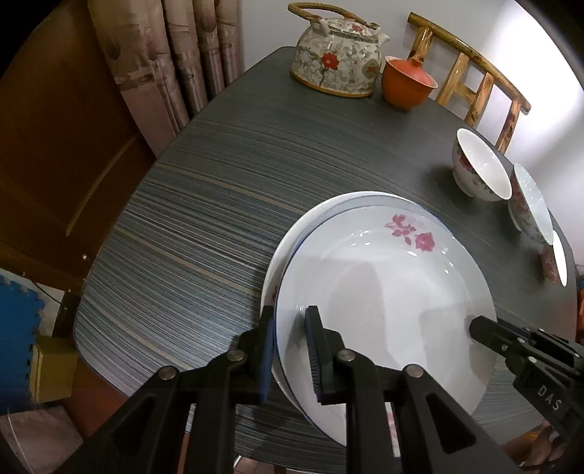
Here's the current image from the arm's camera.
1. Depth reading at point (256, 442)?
12.5 centimeters.
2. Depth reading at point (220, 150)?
20.3 centimeters.
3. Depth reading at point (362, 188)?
20.4 centimeters.
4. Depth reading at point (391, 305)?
15.2 centimeters.
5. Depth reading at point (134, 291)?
15.2 centimeters.
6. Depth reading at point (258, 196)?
18.9 centimeters.
